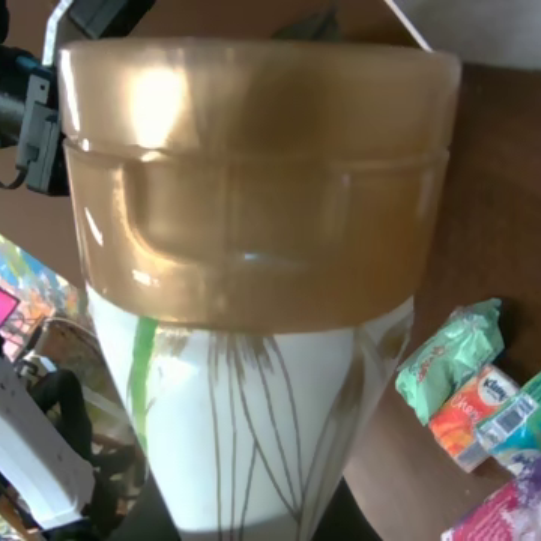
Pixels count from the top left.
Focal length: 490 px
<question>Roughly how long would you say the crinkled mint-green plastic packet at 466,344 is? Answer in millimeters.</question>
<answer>I'd say 112mm.</answer>
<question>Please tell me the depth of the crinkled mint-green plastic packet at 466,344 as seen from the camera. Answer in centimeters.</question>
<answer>It's about 41.8cm away.</answer>
